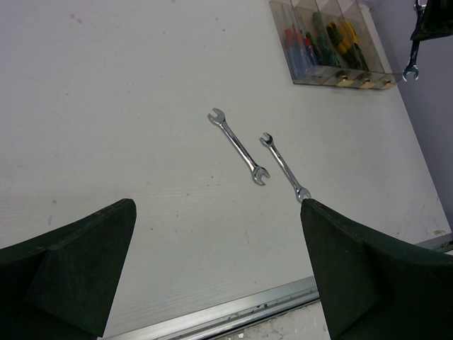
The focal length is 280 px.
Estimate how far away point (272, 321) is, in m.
0.406
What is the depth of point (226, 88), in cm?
49.4
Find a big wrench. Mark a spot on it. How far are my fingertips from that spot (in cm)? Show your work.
Where the fingertips would meet: pixel (217, 204), depth ≈ 14.9 cm
Big wrench: pixel (258, 171), depth ≈ 46.5 cm
Forward = object depth - fingertip depth = 46.5 - 14.9 = 31.6 cm
Right of the fingertips ≈ 5.7 cm
Down from the fingertips ≈ -2.0 cm
Distance = √(forward² + right² + down²) = √(31.6² + 5.7² + (-2.0)²) = 32.2 cm
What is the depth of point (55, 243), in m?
0.086
